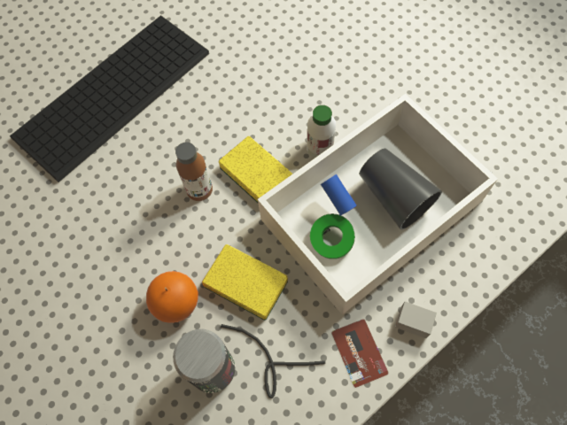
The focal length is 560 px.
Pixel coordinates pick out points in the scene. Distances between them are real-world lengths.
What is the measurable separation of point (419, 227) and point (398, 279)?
0.094 m

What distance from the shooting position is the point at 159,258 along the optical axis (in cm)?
87.4

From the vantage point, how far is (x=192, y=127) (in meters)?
0.972

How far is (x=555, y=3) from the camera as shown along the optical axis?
106.4 centimetres

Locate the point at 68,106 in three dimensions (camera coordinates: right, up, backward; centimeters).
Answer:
(-37.7, 18.6, -97.6)

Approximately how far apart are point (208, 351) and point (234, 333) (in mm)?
133

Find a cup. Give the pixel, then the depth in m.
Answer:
(399, 188), 0.824 m

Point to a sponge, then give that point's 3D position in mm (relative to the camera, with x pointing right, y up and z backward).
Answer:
[253,168], at (-48, 71, -907)

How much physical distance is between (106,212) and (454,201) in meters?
0.566

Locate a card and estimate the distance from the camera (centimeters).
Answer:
[360,353], 80.5 centimeters

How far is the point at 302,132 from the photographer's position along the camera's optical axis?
96.2cm

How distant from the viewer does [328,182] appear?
835 millimetres

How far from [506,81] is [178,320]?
2.296ft

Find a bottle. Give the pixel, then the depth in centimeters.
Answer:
(320, 130), 86.7 centimeters

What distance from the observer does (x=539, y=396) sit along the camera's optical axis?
1488mm

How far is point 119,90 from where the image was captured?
987 mm

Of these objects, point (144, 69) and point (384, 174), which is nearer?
point (384, 174)

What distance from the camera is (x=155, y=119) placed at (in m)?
0.981

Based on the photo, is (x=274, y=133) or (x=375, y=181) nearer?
(x=375, y=181)

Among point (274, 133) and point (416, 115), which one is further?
point (274, 133)

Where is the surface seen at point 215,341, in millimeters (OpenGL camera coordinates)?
(-85, -161, -697)
